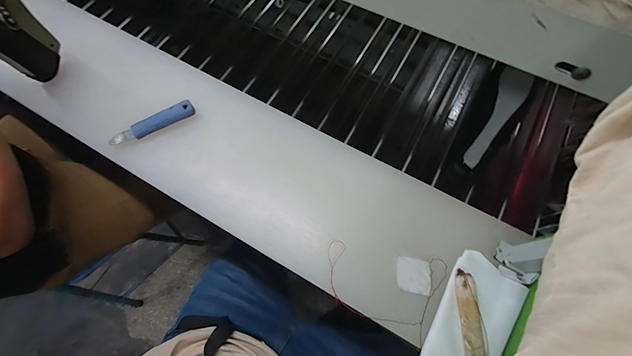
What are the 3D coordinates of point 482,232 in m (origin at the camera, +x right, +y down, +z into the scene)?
(0.271, 0.089, 0.469)

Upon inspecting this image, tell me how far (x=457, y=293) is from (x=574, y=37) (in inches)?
13.44

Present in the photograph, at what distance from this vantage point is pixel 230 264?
2.135ft

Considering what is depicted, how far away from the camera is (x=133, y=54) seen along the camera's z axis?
0.619 metres

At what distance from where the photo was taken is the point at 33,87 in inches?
22.17

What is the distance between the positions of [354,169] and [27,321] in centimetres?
130.7

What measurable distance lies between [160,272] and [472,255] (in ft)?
3.775

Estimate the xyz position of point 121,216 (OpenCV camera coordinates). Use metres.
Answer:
(-0.440, 0.088, 0.652)

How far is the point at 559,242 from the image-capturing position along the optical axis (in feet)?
0.620

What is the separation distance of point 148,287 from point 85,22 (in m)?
0.936

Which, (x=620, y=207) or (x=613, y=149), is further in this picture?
(x=613, y=149)

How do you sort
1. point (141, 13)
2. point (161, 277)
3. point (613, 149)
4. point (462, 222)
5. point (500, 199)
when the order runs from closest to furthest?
point (613, 149), point (462, 222), point (500, 199), point (141, 13), point (161, 277)

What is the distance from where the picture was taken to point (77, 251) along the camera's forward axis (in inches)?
24.28

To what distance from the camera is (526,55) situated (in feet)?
0.897

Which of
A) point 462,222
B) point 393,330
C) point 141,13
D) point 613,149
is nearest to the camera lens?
point 613,149

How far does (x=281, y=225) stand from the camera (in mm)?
477

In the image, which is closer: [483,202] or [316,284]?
[316,284]

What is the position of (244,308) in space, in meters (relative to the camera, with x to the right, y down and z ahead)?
(-0.141, 0.258, 0.569)

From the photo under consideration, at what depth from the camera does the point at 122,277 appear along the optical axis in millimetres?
1161

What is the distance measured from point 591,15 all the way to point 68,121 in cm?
78.0

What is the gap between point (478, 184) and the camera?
0.558 m

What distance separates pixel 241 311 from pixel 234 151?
0.310 m

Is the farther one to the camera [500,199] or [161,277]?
[161,277]
